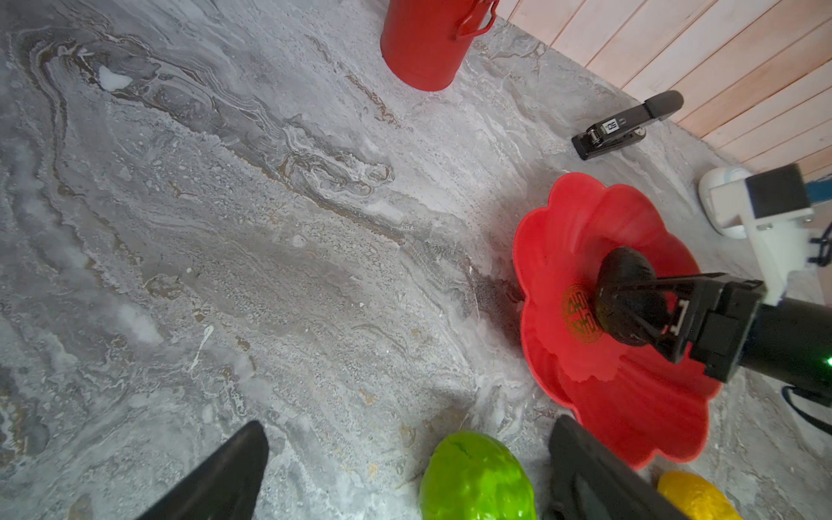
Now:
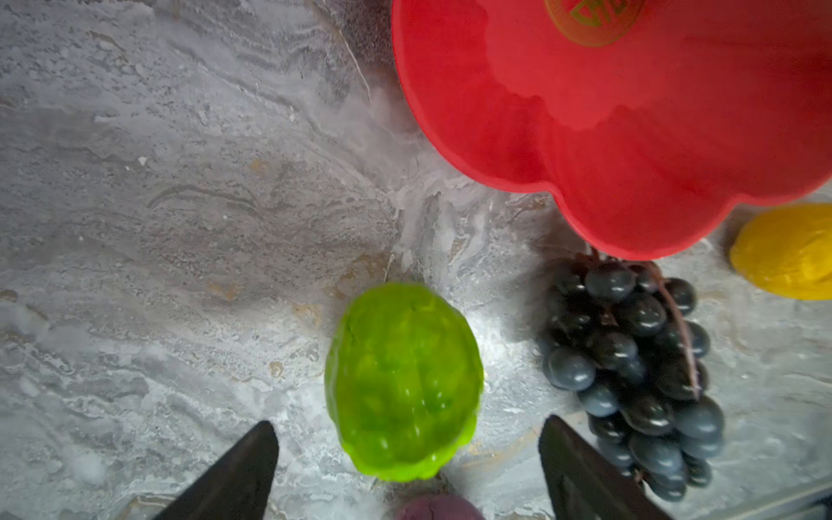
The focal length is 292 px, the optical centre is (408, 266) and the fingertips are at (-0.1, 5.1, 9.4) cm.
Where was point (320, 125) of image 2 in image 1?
[452, 325]
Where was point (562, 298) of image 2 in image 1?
[566, 485]
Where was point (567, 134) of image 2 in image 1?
[569, 380]
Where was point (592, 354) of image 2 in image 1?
out of view
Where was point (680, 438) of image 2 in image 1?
out of view
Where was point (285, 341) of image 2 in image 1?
[387, 449]
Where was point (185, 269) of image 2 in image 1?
[351, 372]
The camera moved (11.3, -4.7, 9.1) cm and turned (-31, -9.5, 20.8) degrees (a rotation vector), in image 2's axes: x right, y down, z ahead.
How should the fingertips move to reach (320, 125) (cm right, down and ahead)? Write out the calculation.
Same point in image 1: (452, 325)
Lens distortion: small
With the camera's turn undone = (452, 325) rotated by (31, 9.5, -20.8) degrees = (497, 132)
Parallax in x = 497 - 320 = 177 px
Pixels from centre = 497 - 408 = 89 px
Depth = (focal length * move right - pixels from centre * move ahead) / parallax = (292 * 11.3 - 89 * 9.1) / 177 = (3299.6 - 809.9) / 177 = 2489.7 / 177 = 14.1 cm
Right of the camera ≈ -4.2 cm
Down from the camera ≈ -6.4 cm
Offset = (right, down, depth) - fingertips = (-4.2, -6.4, 14.1) - (-0.1, 5.1, 9.4) = (-4.1, -11.5, 4.7) cm
If I closed now, would that point be between the fingertips? no
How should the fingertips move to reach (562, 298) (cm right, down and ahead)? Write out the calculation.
Same point in image 1: (566, 485)
Lens distortion: small
With the camera's turn undone = (566, 485) rotated by (31, 9.5, -20.8) degrees = (639, 241)
Parallax in x = 639 - 562 = 77 px
Pixels from centre = 639 - 408 = 231 px
Depth = (focal length * move right - pixels from centre * move ahead) / parallax = (292 * 11.3 - 231 * 9.1) / 77 = (3299.6 - 2102.1) / 77 = 1197.5 / 77 = 15.6 cm
Right of the camera = (x - centre x) * depth / focal length = (562 - 408) * 15.6 / 292 = 8.2 cm
Down from the camera = (y - centre y) * depth / focal length = (298 - 266) * 15.6 / 292 = 1.7 cm
Offset = (right, down, depth) - fingertips = (8.2, 1.7, 15.6) - (-0.1, 5.1, 9.4) = (8.3, -3.4, 6.2) cm
If I closed now, would that point be between the fingertips? no
